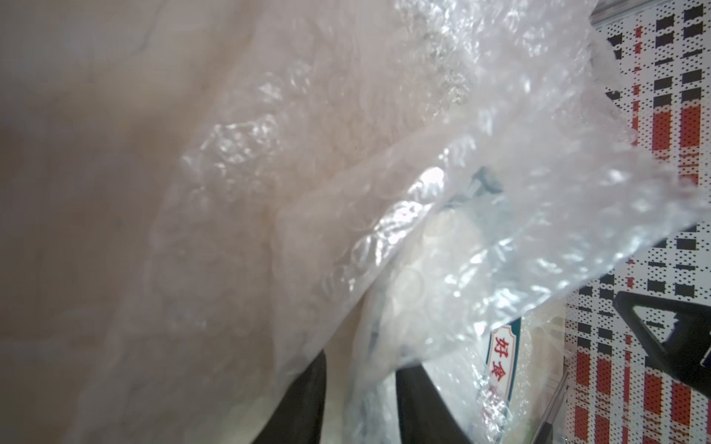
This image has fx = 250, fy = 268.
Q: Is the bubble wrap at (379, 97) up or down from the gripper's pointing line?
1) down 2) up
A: 2
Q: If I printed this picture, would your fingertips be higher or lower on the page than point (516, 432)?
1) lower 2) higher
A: 2
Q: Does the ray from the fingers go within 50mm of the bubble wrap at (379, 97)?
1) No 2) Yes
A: 1
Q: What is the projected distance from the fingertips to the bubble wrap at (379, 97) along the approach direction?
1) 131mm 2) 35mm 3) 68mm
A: 3
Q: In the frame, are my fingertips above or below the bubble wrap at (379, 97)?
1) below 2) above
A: 1
